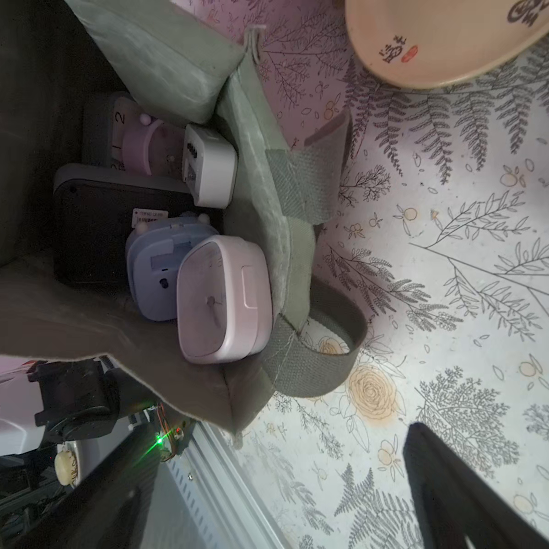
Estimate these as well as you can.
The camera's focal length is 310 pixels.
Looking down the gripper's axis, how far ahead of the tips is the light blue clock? ~15.4 centimetres
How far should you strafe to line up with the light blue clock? left 10.4 centimetres
